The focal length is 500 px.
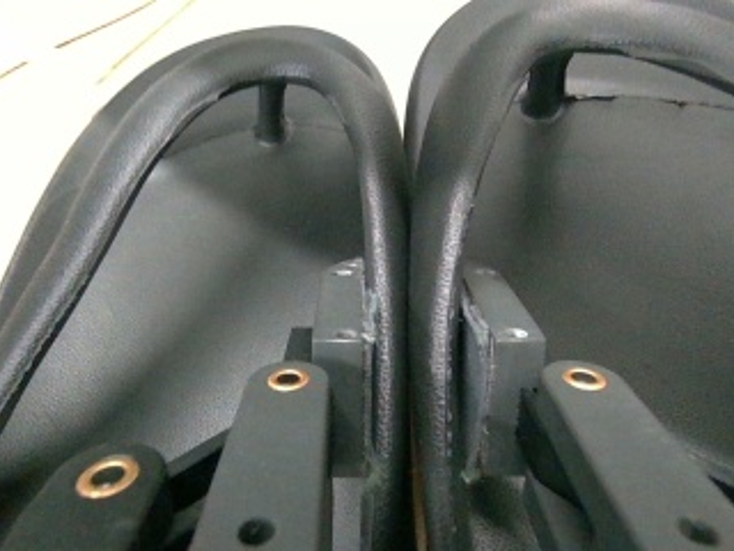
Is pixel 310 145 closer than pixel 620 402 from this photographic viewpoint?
No

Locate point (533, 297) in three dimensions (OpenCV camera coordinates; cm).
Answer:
(4.7, 0.6, 14.2)

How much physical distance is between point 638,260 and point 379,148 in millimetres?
98

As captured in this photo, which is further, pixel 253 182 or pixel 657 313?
pixel 253 182

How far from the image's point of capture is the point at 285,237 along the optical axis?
0.535 ft

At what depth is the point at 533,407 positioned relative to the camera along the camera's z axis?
70 millimetres

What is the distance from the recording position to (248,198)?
0.17 m

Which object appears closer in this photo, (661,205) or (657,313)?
(657,313)

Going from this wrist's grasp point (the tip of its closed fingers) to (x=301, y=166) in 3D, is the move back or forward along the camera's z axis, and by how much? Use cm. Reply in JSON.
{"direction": "forward", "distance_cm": 6.1}

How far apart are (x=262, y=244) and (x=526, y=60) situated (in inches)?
3.96

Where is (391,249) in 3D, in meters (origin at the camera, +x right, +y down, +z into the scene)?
(0.004, -0.005, 0.088)

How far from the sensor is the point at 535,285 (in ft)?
0.47

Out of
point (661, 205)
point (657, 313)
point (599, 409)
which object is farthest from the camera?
point (661, 205)

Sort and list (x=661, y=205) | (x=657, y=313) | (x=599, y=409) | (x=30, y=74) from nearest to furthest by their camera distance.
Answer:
(x=599, y=409), (x=657, y=313), (x=661, y=205), (x=30, y=74)

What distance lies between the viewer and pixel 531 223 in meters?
0.16

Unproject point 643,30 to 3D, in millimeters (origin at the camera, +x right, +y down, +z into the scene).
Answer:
(49, -43, 87)

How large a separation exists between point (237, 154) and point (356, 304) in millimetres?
114

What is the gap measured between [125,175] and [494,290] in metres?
0.07

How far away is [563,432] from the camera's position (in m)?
0.06

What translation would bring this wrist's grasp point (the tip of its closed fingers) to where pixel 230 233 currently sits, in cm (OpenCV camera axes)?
(-5.3, -2.0, 5.2)

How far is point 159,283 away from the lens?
0.15 m

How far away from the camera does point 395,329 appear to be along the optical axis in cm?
8.5

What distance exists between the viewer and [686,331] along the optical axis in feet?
0.43

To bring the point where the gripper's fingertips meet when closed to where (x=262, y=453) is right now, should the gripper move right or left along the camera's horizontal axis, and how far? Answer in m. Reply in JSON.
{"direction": "left", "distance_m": 0.021}

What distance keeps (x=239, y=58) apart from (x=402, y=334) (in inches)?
2.50

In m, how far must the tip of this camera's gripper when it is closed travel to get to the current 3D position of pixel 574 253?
0.07

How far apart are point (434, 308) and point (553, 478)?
0.03 metres
